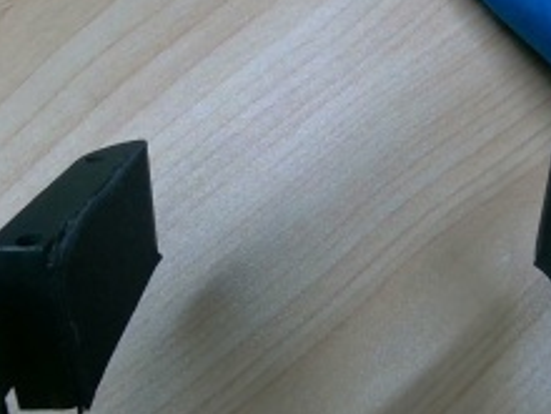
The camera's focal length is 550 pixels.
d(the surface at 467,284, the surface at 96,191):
7.5 cm.
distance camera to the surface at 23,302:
7.0 cm.
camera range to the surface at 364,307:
11.2 cm.
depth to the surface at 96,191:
8.0 cm.
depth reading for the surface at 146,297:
11.8 cm.
